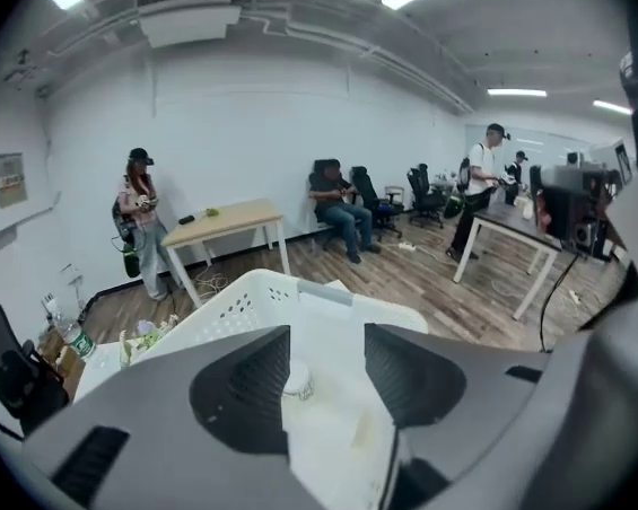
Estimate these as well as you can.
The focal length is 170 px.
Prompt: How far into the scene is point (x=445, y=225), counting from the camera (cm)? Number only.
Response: 283.6

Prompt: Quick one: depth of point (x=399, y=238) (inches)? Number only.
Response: 98.7

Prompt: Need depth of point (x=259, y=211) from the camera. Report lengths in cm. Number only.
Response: 153.9

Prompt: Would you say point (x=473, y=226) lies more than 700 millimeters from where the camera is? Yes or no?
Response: yes

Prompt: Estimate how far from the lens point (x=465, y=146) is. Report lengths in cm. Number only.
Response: 366.9

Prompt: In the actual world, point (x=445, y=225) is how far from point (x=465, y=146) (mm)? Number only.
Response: 3583

